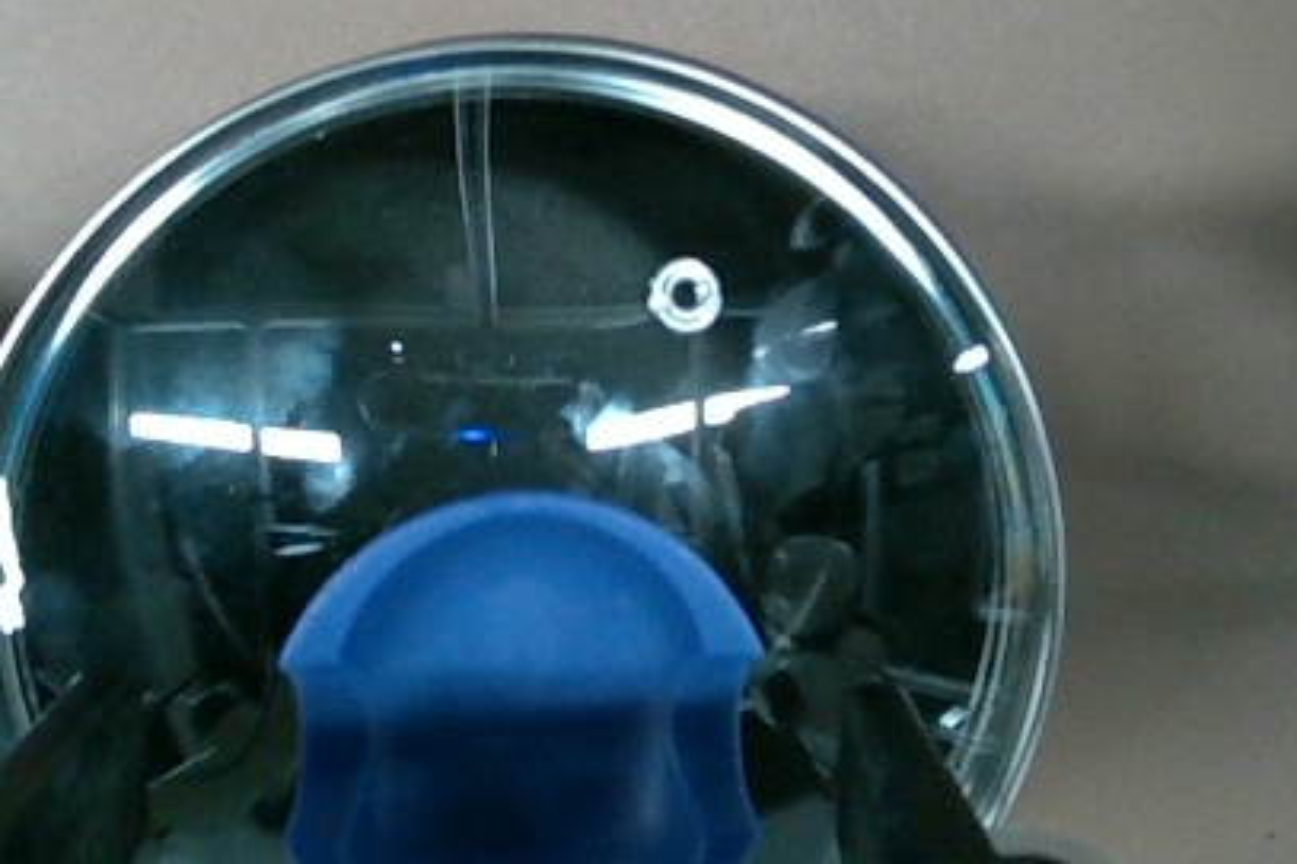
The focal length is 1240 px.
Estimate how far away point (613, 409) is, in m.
0.18
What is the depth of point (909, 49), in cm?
26.9
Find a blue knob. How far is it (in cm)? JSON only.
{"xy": [521, 811], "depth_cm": 14.8}
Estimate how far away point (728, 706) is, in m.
0.14
